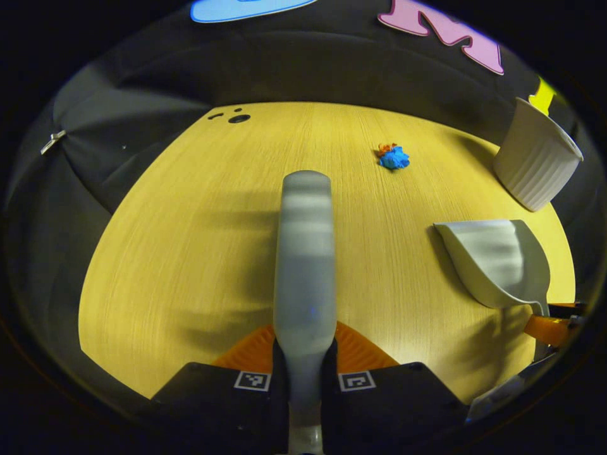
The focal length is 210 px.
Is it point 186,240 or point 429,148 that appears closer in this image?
point 186,240

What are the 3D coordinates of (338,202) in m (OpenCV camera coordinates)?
(0.042, -0.034, 0.240)

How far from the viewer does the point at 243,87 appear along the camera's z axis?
403mm

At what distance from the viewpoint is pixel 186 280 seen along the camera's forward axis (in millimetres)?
178

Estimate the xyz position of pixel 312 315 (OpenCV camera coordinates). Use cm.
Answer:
(0.5, 5.4, 10.1)

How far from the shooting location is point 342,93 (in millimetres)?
416

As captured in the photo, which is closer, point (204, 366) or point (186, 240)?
point (204, 366)

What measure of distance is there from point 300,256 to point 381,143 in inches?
12.79

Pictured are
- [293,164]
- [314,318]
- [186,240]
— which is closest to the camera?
[314,318]

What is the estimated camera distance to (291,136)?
13.16 inches

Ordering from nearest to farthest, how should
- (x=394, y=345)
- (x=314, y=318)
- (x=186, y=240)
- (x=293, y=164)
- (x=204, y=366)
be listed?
(x=204, y=366) < (x=314, y=318) < (x=394, y=345) < (x=186, y=240) < (x=293, y=164)

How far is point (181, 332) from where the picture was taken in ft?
0.48

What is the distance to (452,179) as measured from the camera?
28.5 cm

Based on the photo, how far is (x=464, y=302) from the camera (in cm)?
16.0

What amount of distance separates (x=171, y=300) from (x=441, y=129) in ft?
2.34

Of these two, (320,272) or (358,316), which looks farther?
(358,316)

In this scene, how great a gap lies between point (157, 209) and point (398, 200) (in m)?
0.34

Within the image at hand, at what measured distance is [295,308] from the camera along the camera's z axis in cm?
10.3

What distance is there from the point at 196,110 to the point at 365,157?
0.52m

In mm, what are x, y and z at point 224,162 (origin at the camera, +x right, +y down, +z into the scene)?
(-125, -119, 291)

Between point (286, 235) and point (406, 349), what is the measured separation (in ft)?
0.54

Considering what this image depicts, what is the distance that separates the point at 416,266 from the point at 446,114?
555 mm

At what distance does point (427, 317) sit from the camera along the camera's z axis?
15.5cm
